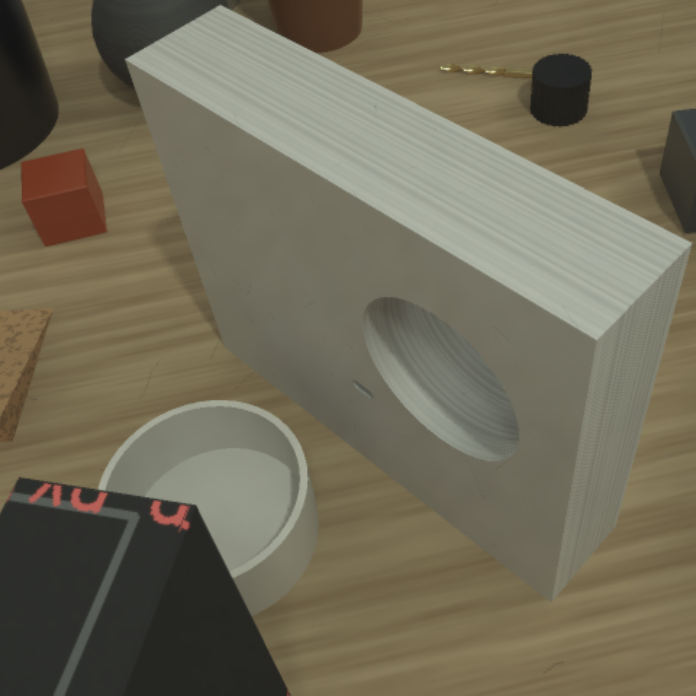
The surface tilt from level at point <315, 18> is 83°.
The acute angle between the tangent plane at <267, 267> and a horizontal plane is 90°.
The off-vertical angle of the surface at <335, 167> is 90°.
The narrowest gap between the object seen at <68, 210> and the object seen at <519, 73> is 17.7 cm.
